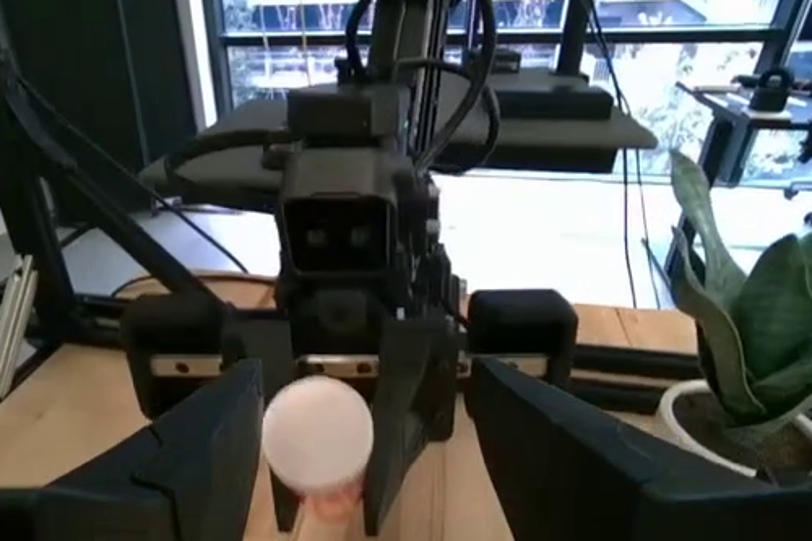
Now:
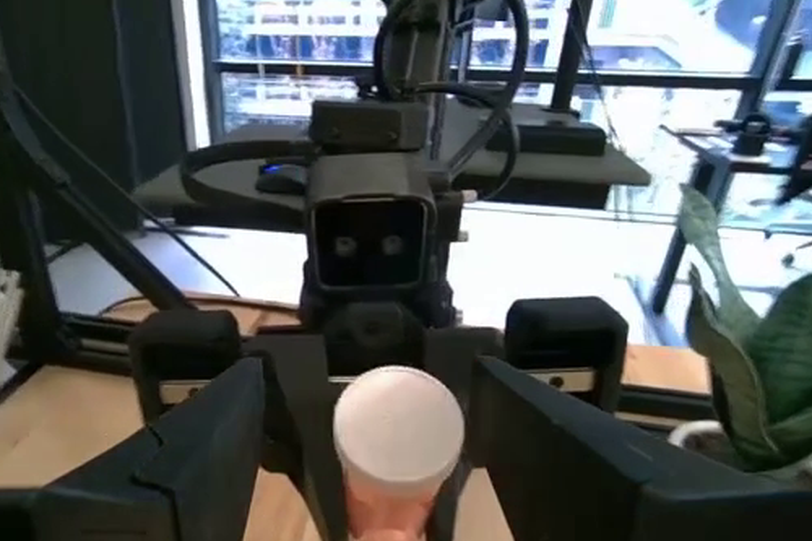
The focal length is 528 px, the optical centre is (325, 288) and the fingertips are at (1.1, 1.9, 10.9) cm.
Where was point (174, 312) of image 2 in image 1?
[177, 292]
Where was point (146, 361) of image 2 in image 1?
[139, 343]
